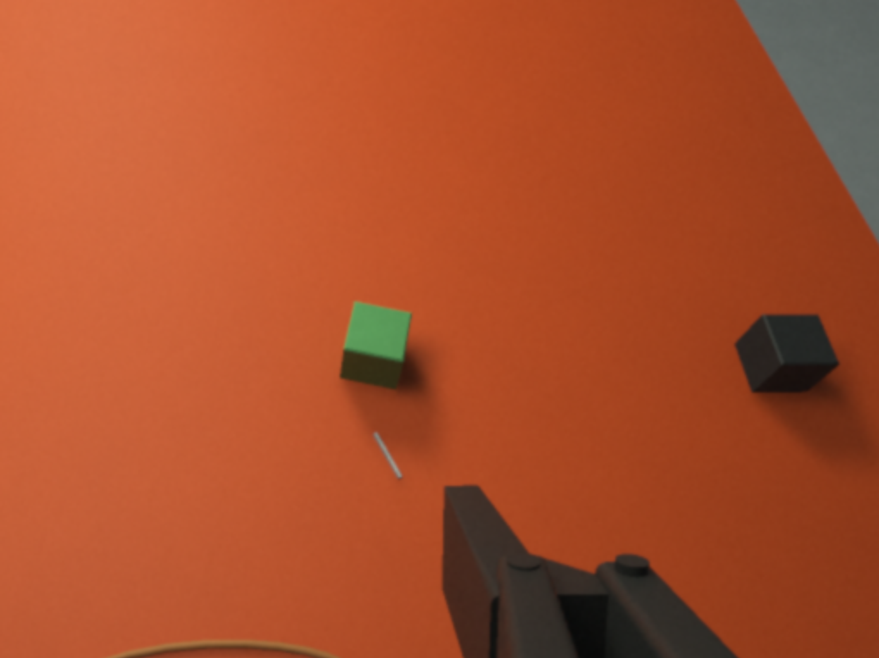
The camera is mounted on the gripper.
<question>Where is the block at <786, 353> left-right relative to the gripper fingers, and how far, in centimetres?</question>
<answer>right 29.9</answer>
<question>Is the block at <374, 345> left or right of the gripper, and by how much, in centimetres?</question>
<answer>right 4.8</answer>
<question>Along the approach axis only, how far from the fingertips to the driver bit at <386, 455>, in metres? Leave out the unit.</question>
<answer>0.308</answer>
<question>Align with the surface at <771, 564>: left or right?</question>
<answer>right</answer>
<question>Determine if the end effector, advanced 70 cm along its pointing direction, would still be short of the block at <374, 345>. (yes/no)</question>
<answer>no</answer>
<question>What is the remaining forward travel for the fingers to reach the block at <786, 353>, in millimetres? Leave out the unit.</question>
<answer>333</answer>
